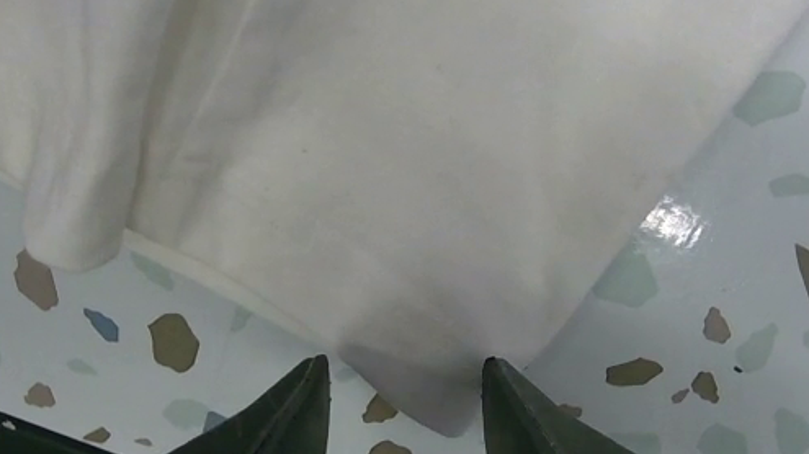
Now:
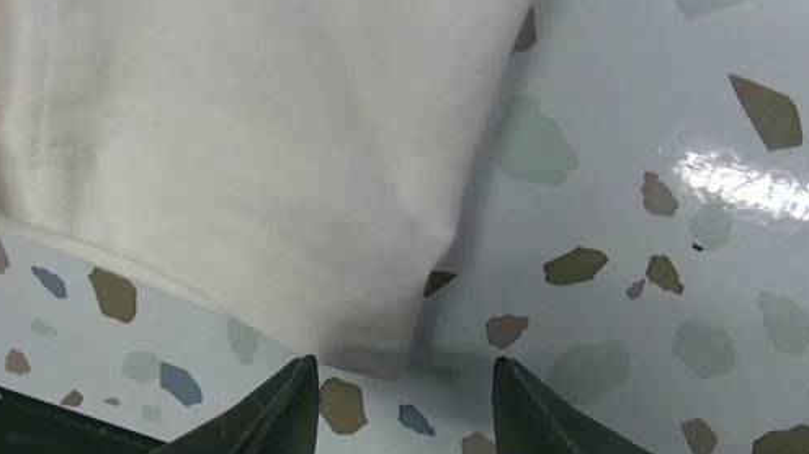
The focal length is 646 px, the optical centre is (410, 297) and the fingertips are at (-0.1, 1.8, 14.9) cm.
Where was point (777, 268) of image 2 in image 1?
[795, 392]
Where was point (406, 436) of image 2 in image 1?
out of view
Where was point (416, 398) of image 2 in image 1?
out of view
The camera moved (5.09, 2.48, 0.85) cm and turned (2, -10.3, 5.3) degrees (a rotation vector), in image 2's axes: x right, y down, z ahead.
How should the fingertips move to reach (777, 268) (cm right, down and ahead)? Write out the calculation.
Same point in image 1: (795, 392)
Lens distortion: small
With the camera's turn undone = (795, 392) rotated by (-2, 10.3, -5.3) degrees = (986, 383)
Shift in x = 986 - 777 = 209 px
Pixels from centre = 986 - 410 = 576 px
Depth = (focal length * move right - pixels from centre * move ahead) / shift = (646 * 5.09 - 576 * 0.85) / 209 = (3288.14 - 489.6) / 209 = 2798.54 / 209 = 13.4 cm
Right of the camera = (x - centre x) * depth / focal length = (777 - 410) * 13.4 / 646 = 7.6 cm
Down from the camera = (y - centre y) * depth / focal length = (268 - 297) * 13.4 / 646 = -0.6 cm
From the fingertips = (right, down, depth) - fingertips = (7.6, -0.6, 13.4) - (-0.1, 1.8, 14.9) = (7.7, -2.4, -1.5) cm
If I closed now, would that point be between the fingertips? no
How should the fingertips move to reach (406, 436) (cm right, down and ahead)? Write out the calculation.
Same point in image 1: out of view, so can't triangulate
Estimated depth ~ 17.5 cm
Right of the camera = (x - centre x) * depth / focal length = (406 - 410) * 17.5 / 646 = -0.1 cm
Down from the camera = (y - centre y) * depth / focal length = (436 - 297) * 17.5 / 646 = 3.8 cm
From the fingertips = (right, down, depth) - fingertips = (-0.1, 3.8, 17.5) - (-0.1, 1.8, 14.9) = (0.0, 2.0, 2.6) cm
If I closed now, would that point be between the fingertips? no
